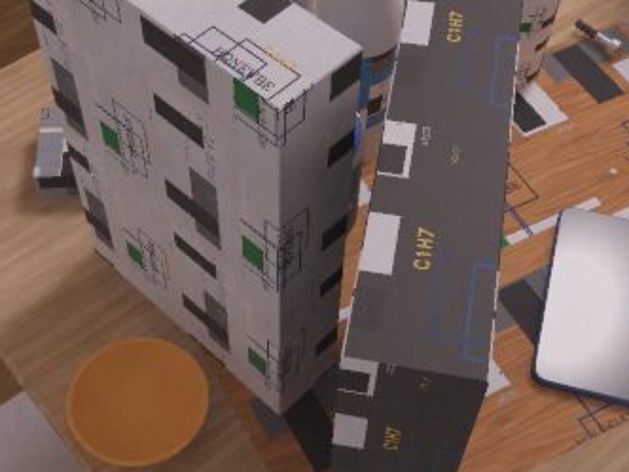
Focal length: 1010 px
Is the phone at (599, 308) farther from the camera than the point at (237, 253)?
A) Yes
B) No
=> A)
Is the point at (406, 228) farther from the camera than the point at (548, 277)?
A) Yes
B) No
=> B)
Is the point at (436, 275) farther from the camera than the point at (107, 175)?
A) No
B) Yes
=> A)
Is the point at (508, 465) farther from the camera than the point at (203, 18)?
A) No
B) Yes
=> B)
